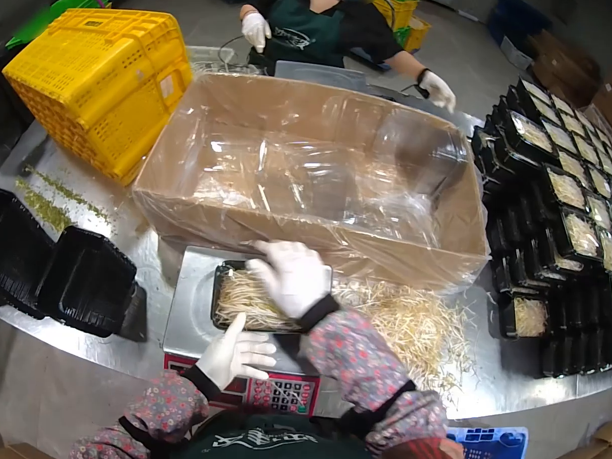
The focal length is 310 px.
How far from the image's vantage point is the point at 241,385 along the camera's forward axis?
1.700ft

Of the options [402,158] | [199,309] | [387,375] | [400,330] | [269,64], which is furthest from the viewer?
[269,64]

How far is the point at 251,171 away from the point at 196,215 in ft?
0.983

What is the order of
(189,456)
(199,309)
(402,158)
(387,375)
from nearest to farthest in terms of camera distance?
(189,456)
(387,375)
(199,309)
(402,158)

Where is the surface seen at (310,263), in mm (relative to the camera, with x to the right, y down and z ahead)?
(7, 50, 460)

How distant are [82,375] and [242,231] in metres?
1.353

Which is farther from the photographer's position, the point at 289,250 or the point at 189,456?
the point at 289,250

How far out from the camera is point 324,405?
58.2cm

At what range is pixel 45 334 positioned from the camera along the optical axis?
1.707 ft

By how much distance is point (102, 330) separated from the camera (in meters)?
0.488

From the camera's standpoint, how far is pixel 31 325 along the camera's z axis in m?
0.522

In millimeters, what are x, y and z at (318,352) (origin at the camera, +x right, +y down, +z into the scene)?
(20, 167, 402)

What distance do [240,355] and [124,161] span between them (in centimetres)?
55.0

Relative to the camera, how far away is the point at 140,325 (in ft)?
1.952

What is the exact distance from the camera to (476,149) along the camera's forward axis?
883mm

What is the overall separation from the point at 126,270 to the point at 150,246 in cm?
14.3

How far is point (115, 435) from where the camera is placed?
0.280 metres

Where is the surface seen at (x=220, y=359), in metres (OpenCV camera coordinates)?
(-0.120, 0.189, 0.407)

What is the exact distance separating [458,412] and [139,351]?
2.517 feet

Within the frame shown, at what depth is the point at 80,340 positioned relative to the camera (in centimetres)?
54.6

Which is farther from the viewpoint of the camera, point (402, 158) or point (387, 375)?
point (402, 158)

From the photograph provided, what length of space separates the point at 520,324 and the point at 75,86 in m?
1.203
